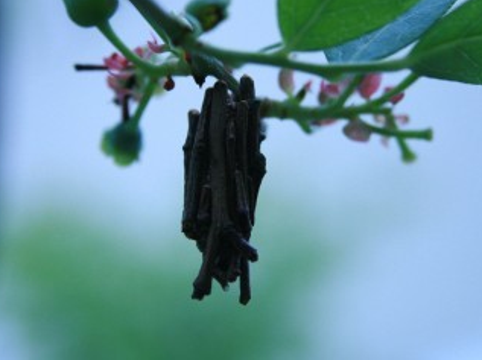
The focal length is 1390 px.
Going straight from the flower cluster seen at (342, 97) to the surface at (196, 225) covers 29 mm.
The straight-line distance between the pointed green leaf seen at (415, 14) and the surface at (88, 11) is 43 mm.
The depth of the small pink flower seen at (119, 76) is 174 mm.
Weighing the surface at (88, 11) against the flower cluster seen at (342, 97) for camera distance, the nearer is the surface at (88, 11).
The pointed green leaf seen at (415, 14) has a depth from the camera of 169 mm.
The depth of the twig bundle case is 152 mm.
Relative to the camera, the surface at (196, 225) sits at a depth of 152 mm.
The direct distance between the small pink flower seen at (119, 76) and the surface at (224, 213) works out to 32 mm.
